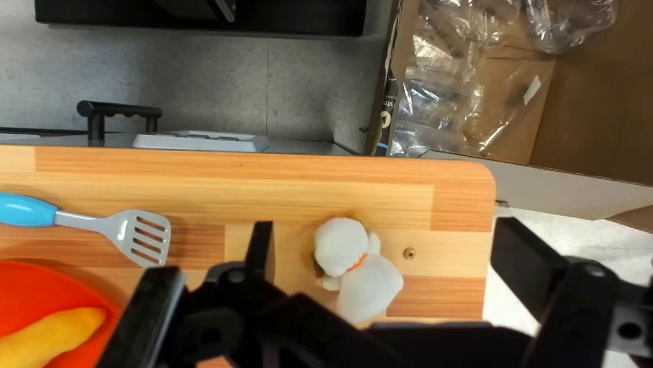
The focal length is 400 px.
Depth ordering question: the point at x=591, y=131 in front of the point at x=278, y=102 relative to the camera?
yes
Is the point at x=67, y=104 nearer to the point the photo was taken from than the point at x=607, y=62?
no
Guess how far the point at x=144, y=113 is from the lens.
52.5 cm
